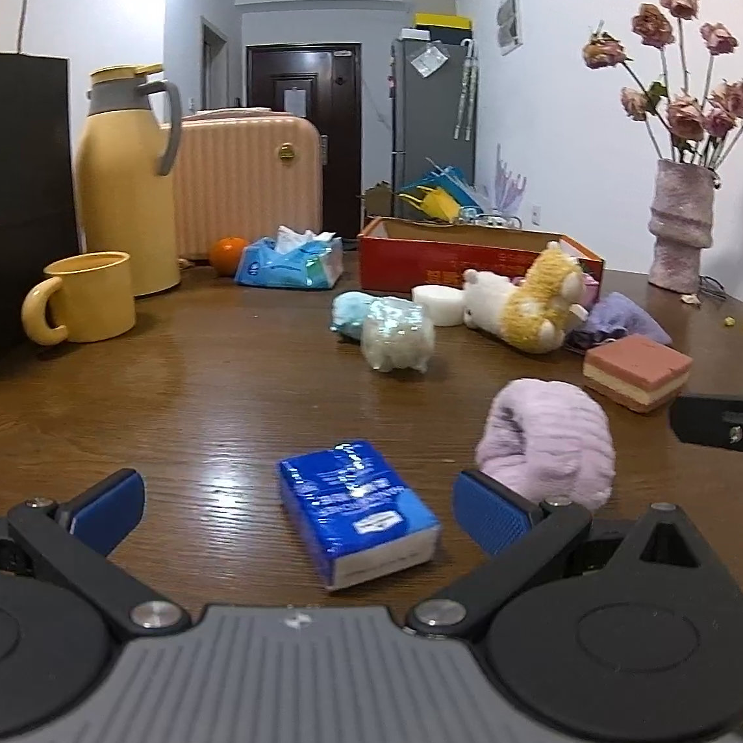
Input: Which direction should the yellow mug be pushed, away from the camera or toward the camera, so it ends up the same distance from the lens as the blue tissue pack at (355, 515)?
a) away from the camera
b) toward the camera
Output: b) toward the camera
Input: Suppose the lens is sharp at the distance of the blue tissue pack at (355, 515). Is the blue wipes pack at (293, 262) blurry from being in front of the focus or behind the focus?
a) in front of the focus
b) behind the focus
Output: b) behind the focus
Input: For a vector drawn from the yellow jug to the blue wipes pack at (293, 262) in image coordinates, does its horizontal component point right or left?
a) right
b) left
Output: a) right
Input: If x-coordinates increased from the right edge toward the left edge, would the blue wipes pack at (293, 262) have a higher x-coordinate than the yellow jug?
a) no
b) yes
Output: a) no
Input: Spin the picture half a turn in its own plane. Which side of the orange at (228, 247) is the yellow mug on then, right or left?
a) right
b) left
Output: a) right
